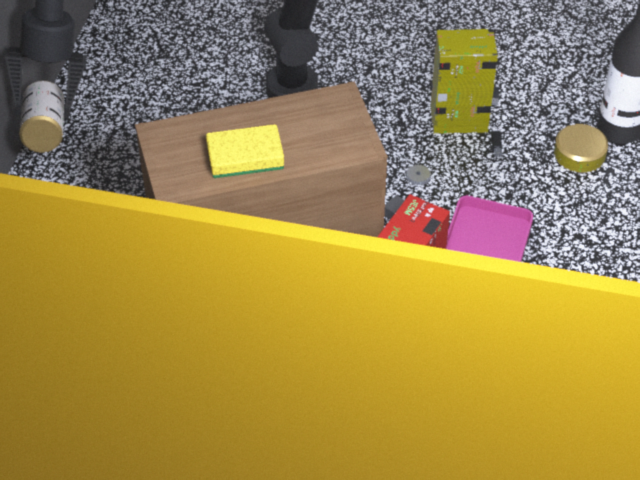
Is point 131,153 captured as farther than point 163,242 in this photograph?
Yes

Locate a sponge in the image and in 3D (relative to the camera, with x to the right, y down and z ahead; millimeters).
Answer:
(245, 151), at (-100, -119, 1862)

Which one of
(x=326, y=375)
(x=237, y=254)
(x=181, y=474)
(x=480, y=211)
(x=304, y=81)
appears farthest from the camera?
(x=304, y=81)

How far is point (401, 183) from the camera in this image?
225.2cm

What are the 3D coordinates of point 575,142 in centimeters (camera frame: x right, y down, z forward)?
(41.7, -15.9, 226.2)

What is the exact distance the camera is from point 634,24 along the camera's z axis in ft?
7.06

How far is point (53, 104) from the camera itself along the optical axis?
218.2 cm

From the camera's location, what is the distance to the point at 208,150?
6.163ft

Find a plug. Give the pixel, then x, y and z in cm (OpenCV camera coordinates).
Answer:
(496,143), at (29.2, -16.0, 229.1)

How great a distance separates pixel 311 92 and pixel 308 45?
0.32 meters

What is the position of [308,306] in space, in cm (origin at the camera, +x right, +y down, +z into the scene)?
(-1.4, 7.8, 162.7)

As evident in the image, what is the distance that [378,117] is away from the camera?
2350 mm

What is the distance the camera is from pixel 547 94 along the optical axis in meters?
2.39

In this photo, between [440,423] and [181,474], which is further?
[181,474]

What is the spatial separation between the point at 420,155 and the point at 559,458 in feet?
2.29

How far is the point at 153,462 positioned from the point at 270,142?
49.8cm

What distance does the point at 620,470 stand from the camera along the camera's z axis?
1740 mm

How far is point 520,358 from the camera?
1611 millimetres

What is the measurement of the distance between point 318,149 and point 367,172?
0.07 metres
